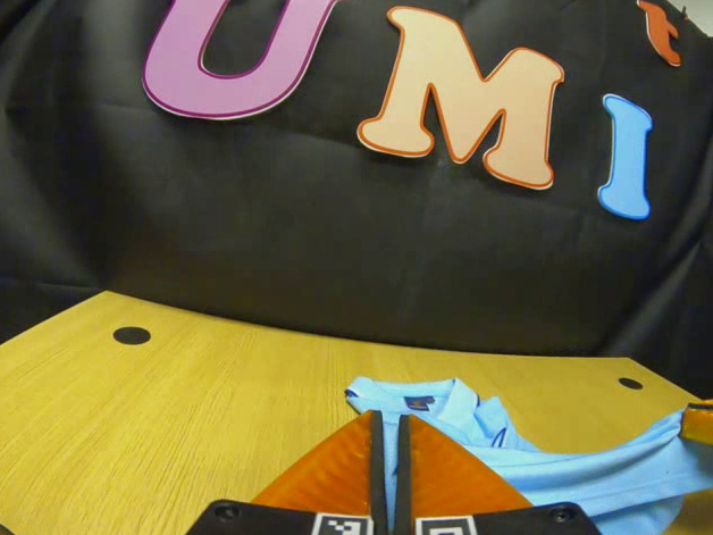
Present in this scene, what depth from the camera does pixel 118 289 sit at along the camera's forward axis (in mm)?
486

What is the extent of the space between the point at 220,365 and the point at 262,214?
22.7 cm

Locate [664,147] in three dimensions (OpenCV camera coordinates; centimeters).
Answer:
(59.7, -27.7, 48.4)

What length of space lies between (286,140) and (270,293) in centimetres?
24.0

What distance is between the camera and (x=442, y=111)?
452 millimetres

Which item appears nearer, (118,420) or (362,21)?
(118,420)

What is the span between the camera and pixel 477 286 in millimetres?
524

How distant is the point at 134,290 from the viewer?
1.607 feet

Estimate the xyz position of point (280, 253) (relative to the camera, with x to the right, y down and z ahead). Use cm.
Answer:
(-10.4, -2.1, 48.9)

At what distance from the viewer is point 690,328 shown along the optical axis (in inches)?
19.04

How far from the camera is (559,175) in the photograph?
19.16 inches

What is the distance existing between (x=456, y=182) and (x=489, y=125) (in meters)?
0.111

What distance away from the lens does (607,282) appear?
540mm

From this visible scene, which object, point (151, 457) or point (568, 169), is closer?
point (151, 457)

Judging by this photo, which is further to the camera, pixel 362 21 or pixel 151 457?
pixel 362 21

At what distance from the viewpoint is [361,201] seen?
479 mm

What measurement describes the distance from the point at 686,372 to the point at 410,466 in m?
0.748

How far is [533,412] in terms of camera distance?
37.9cm

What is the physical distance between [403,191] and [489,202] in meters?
0.130

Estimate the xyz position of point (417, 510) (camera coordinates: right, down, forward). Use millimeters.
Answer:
(14, 74, 76)

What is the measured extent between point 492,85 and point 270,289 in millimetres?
468
